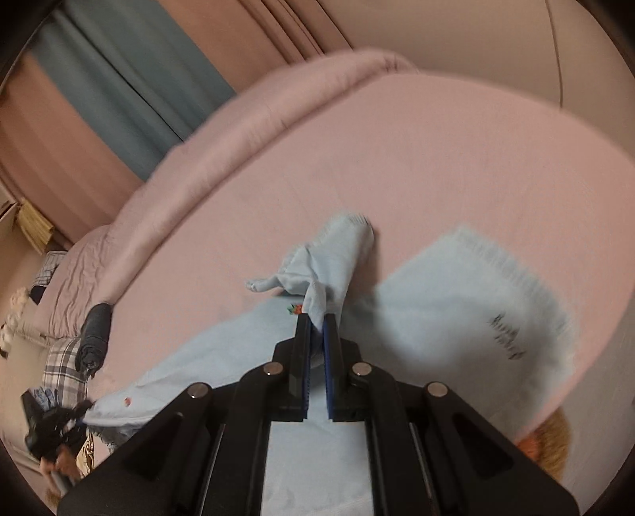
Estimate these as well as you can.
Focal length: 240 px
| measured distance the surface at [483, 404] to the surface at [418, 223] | 172 mm |
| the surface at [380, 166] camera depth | 296 mm |
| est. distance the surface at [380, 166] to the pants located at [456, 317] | 226 mm |
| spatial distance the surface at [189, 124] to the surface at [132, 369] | 1236 mm |
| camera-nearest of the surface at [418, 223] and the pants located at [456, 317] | the pants located at [456, 317] |
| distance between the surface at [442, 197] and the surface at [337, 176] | 156 mm |
